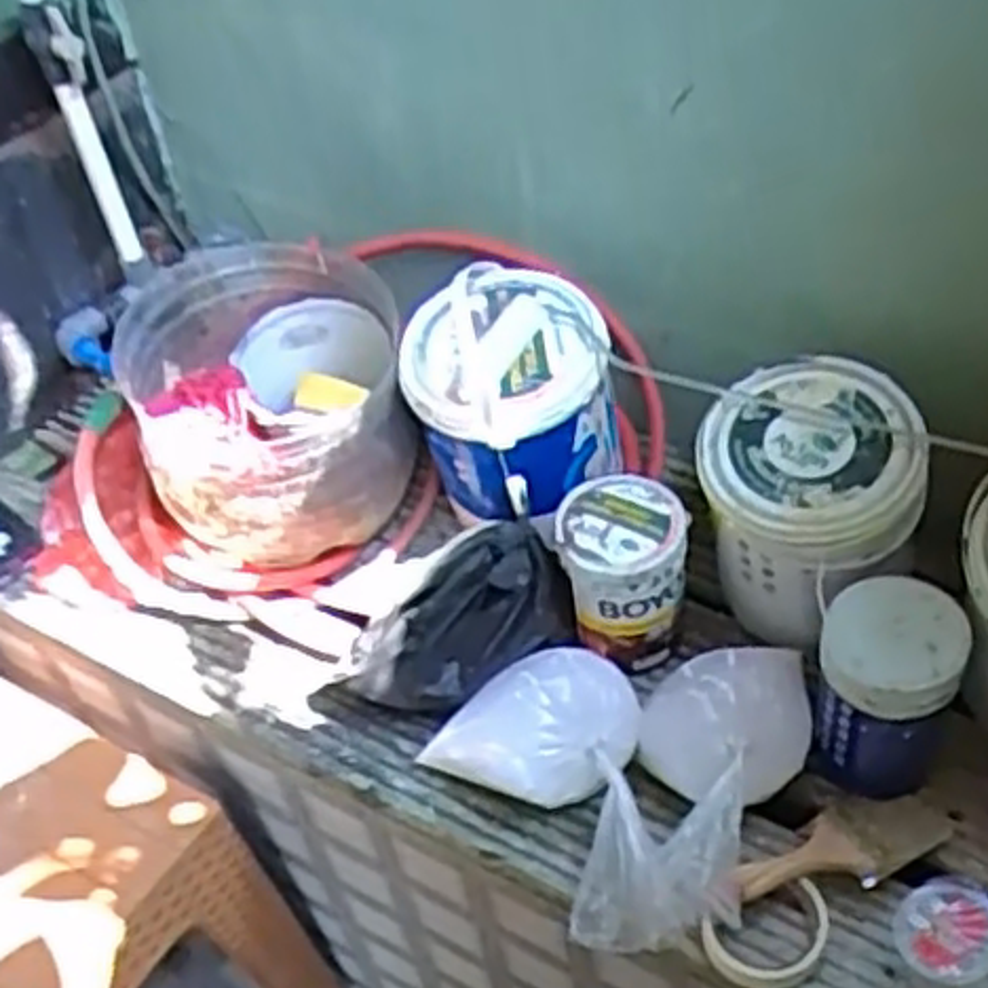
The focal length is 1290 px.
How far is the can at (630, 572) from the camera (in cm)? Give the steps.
Opposite edges: (629, 474), (629, 671)
Actual size ≈ 17.2 cm
Size in pixels = 671 − 474 = 197 px
Distance = focal length × actual size ÷ size in pixels = 1290 × 17.2 ÷ 197 = 112.6 cm
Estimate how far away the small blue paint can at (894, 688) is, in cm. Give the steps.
Opposite edges: (891, 575), (891, 799)
Actual size ≈ 17.9 cm
Size in pixels = 799 − 575 = 224 px
Distance = focal length × actual size ÷ size in pixels = 1290 × 17.9 ÷ 224 = 103.1 cm
